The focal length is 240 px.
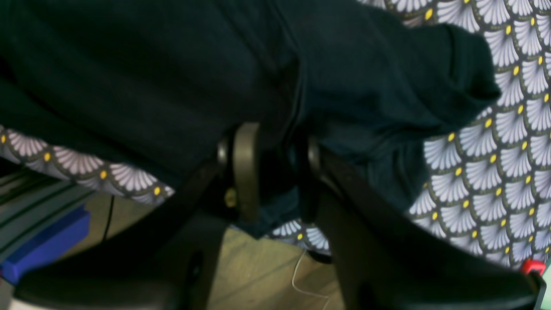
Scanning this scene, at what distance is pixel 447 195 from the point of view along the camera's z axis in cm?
18.4

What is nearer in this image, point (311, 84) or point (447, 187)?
point (311, 84)

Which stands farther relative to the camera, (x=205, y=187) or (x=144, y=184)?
(x=144, y=184)

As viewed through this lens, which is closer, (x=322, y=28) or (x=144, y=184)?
(x=322, y=28)

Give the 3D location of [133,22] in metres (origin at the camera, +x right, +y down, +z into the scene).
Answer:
(-0.077, -0.072, 0.127)

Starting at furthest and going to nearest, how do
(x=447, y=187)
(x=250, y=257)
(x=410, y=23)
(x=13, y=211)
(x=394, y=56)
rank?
(x=250, y=257) → (x=13, y=211) → (x=447, y=187) → (x=410, y=23) → (x=394, y=56)

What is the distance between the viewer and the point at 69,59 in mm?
132

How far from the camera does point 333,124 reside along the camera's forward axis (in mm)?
141

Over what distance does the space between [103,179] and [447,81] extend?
224 mm

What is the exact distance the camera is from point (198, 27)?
0.419ft

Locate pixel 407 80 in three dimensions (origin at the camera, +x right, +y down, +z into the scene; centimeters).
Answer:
(6.8, -3.9, 12.2)

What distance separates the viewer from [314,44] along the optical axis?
4.86 inches

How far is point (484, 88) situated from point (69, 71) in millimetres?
227

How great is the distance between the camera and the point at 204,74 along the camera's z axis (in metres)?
0.14

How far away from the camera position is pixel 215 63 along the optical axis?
13.3cm

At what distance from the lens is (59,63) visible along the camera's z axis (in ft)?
0.43

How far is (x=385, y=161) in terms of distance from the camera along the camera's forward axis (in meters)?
0.17

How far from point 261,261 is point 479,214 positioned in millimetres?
783

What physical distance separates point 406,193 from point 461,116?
0.07m

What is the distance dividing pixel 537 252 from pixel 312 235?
20.6 cm

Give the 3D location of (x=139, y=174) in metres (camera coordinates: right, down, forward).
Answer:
(-0.098, 0.013, 0.169)

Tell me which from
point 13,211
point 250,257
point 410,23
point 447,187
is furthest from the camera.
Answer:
point 250,257

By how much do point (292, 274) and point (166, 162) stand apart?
87.2 cm
